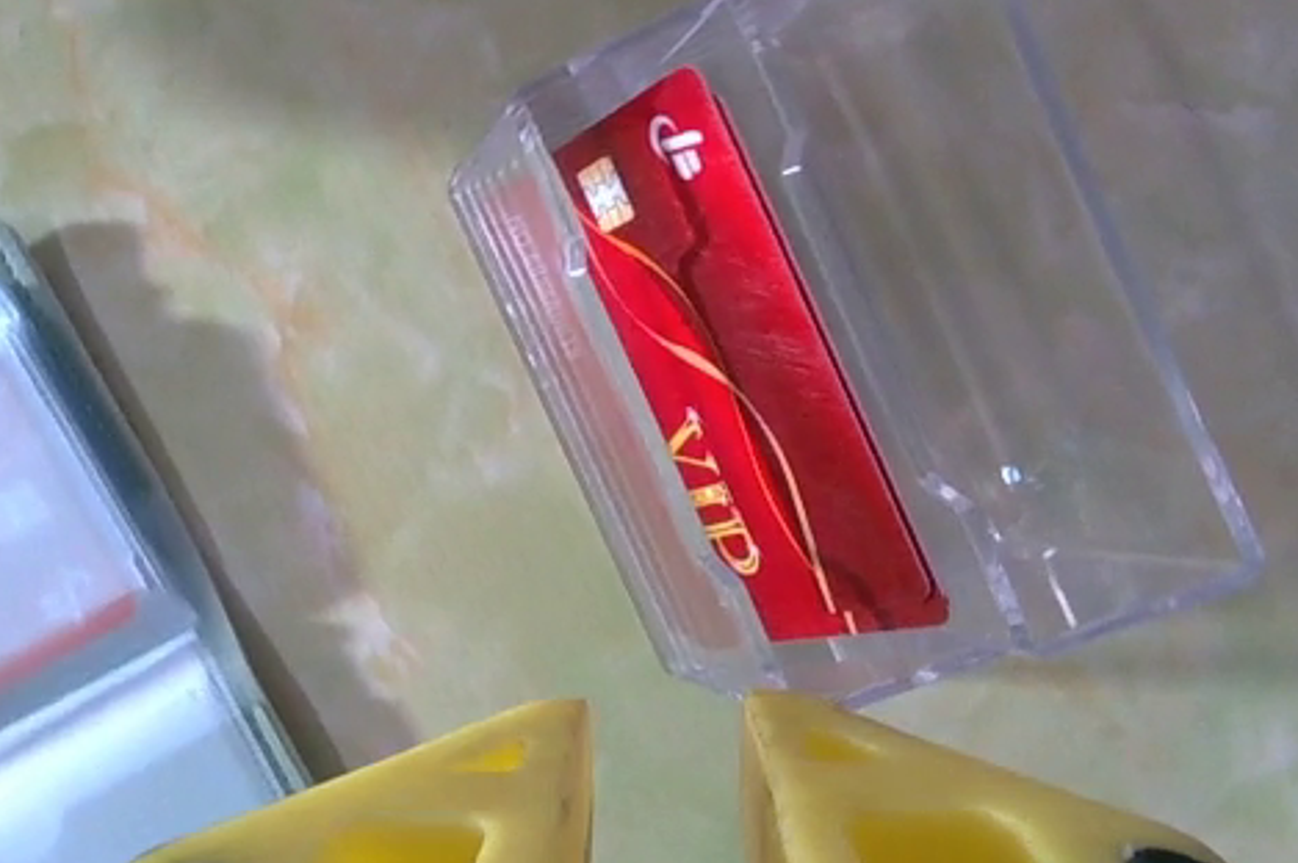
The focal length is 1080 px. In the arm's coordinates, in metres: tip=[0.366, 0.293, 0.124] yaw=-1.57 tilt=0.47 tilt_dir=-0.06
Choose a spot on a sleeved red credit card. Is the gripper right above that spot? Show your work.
Sleeved red credit card: at (690, 266)
Spot straight below the gripper: (645, 541)
Error right in the image ≈ 0.007 m
Error up in the image ≈ 0.048 m
Image right, in the arm's axes = (cos(yaw), sin(yaw)) = (cos(-1.57), sin(-1.57)) = (0.001, -1.000)
Image up, in the arm's axes = (-sin(yaw), cos(yaw)) = (1.000, 0.001)
Move = error right × image right + error up × image up = 0.007 × (0.001, -1.000) + 0.048 × (1.000, 0.001) = (0.048, -0.007) m
Goal = tip + move = (0.366, 0.293) + (0.048, -0.007) = (0.414, 0.286) m
Distance to move = √(0.048² + (-0.007)²) = 0.049 m
Lined up (within 0.02 m)? 0.049 ≥ 0.02, so no
